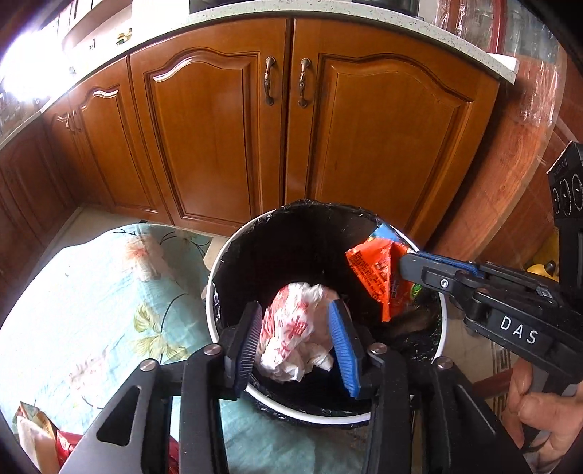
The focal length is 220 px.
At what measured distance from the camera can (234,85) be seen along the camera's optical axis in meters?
0.37

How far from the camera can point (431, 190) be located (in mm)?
480

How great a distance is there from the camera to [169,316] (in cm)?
19.8

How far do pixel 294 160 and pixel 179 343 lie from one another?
0.43 meters

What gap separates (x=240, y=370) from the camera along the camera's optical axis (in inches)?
2.75

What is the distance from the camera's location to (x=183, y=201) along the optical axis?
646 mm

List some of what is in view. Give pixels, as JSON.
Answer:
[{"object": "teal floral cloth", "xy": [91, 299]}, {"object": "wooden pillar", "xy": [510, 164]}, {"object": "black liner", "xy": [219, 288]}]

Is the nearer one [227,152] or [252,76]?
[252,76]

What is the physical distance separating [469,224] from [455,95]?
413 millimetres

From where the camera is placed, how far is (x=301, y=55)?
0.31 metres

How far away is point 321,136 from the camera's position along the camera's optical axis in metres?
0.44

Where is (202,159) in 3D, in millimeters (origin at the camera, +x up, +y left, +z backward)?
(209, 233, -523)

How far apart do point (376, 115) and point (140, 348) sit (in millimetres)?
505

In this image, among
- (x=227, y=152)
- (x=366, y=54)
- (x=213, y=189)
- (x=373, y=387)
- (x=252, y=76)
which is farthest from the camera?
(x=213, y=189)

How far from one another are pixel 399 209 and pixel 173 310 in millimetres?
531

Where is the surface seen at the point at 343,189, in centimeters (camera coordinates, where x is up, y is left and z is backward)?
(12.6, -11.4, -53.0)

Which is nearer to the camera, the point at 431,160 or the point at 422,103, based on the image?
the point at 422,103

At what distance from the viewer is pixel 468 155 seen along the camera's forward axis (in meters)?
0.39
